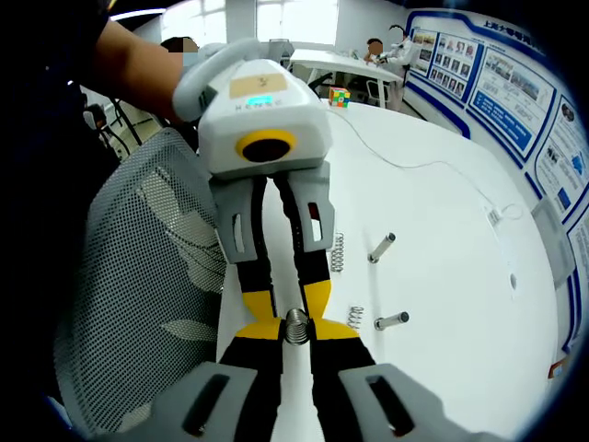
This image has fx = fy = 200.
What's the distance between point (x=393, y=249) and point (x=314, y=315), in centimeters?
The distance is about 18.3 cm.
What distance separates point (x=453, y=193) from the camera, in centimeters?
Around 34.3 cm.
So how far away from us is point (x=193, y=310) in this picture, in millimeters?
Looks like 204 mm.
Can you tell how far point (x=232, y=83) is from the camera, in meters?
About 0.066 m.
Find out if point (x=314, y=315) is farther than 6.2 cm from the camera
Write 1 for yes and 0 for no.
1
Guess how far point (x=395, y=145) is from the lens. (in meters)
It's roughly 0.428 m from the lens.
